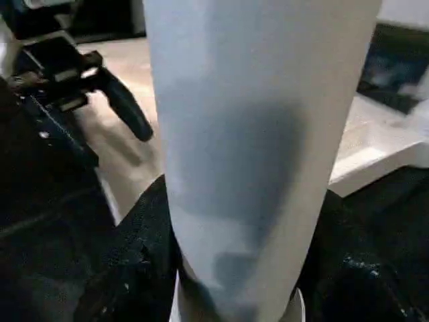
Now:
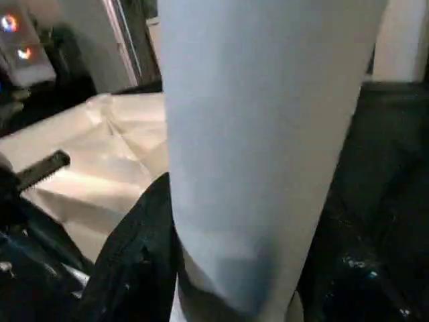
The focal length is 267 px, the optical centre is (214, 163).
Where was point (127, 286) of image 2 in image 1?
on the gripper
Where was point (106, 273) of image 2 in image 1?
on the gripper
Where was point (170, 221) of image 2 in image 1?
on the gripper
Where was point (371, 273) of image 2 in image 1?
on the gripper
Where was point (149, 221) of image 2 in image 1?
on the gripper
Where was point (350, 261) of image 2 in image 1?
on the gripper
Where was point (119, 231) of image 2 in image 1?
on the gripper
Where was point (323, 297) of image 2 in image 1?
on the gripper
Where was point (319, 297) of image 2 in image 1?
on the gripper
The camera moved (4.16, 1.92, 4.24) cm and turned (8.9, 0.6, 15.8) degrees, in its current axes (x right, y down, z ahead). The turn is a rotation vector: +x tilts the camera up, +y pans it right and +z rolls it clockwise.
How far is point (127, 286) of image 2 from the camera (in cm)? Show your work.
Match in image 1: it moves with the camera, so can't triangulate
Estimated depth ≈ 5.2 cm
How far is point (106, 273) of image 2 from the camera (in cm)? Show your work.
Match in image 1: it moves with the camera, so can't triangulate
Estimated depth ≈ 5.4 cm
